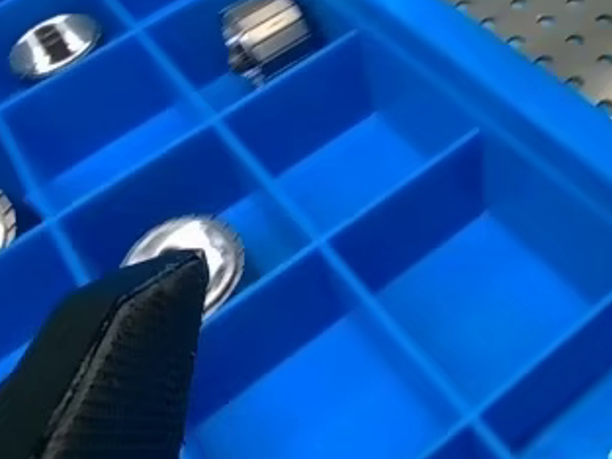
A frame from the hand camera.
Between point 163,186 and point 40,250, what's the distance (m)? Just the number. 0.041
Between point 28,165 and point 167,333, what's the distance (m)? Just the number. 0.199
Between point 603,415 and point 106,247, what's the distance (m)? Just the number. 0.159
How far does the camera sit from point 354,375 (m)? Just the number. 0.239
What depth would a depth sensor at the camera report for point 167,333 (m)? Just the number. 0.091
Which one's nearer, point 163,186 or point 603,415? point 603,415
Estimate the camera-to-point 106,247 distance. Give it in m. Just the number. 0.254
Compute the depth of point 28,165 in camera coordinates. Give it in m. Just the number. 0.271
